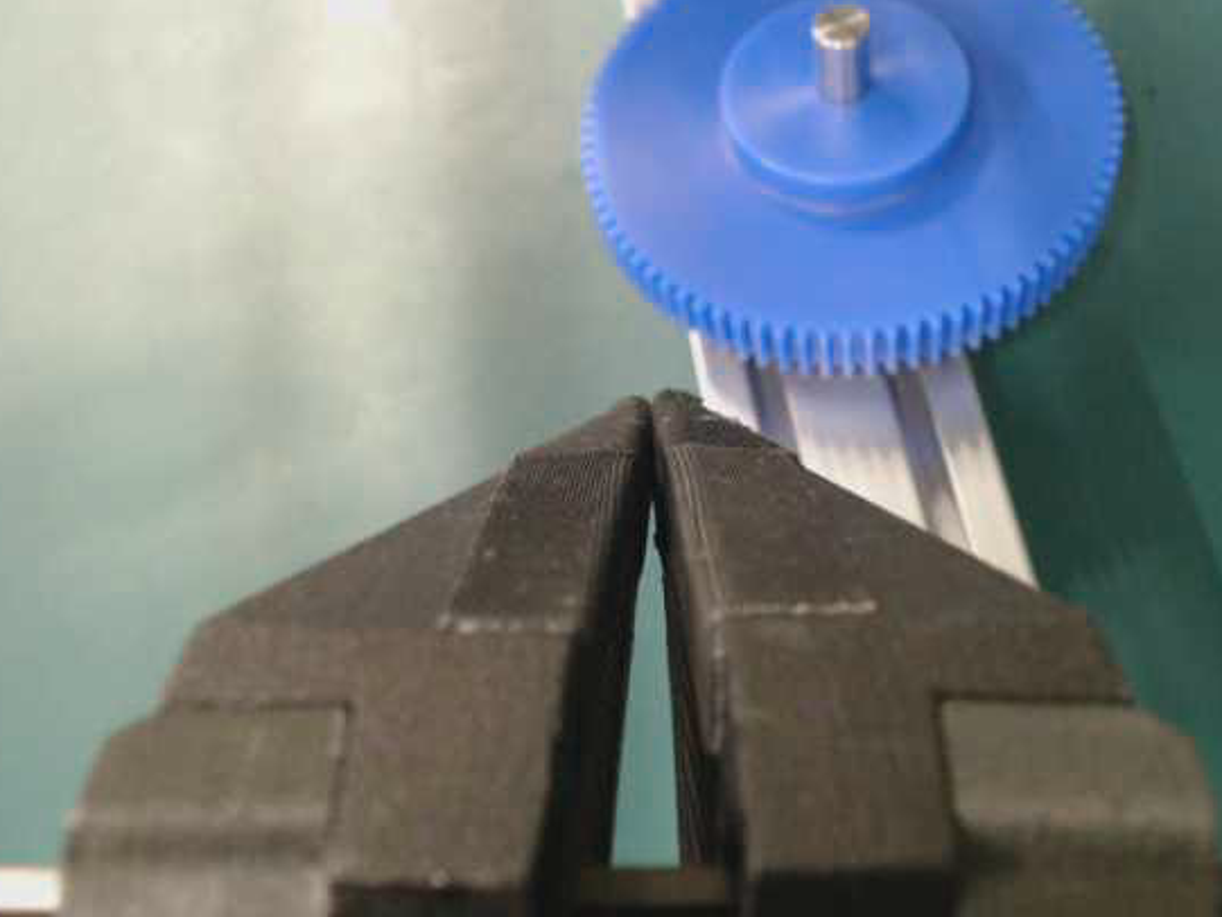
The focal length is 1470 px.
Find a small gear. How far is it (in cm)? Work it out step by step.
Pixel: (857, 132)
Edges: (597, 217), (1118, 87)
Apparent span = sqrt((1118 - 597)**2 + (217 - 87)**2) = 537 px
Actual span ~ 11.7 cm
Distance from the camera = focal length * actual span / apparent span = 1470 * 11.7 / 537 = 32.0 cm
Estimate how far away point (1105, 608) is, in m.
0.310
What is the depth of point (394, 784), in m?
0.072
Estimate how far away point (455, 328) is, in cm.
36.9
